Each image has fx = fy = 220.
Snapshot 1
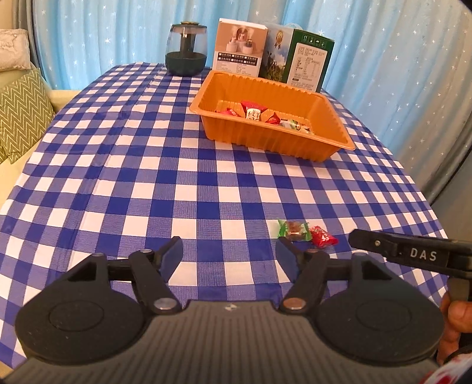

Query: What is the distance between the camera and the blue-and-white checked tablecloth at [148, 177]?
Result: 28.5 centimeters
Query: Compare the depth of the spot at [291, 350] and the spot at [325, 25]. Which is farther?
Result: the spot at [325, 25]
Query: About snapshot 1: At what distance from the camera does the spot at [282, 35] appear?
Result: 46.4 centimeters
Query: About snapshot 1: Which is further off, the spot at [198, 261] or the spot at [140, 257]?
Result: the spot at [198, 261]
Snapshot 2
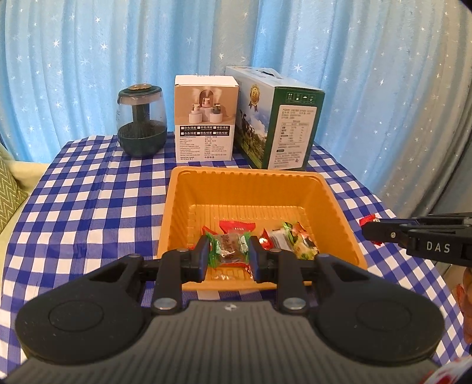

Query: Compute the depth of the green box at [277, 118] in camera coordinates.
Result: 40.0 centimeters
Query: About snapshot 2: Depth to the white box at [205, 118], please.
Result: 45.1 centimeters
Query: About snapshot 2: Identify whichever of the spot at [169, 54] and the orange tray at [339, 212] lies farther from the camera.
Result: the spot at [169, 54]
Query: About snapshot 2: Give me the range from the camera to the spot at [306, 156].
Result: 48.5 centimeters
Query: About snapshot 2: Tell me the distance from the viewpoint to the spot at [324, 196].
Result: 35.7 centimeters
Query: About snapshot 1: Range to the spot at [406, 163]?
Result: 97.2 centimeters
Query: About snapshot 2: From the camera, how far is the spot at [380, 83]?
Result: 62.8 centimeters
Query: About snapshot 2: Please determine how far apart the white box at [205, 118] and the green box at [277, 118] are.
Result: 15.3 centimeters
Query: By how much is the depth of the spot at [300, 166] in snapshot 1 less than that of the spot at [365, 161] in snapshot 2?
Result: 48.0 centimeters
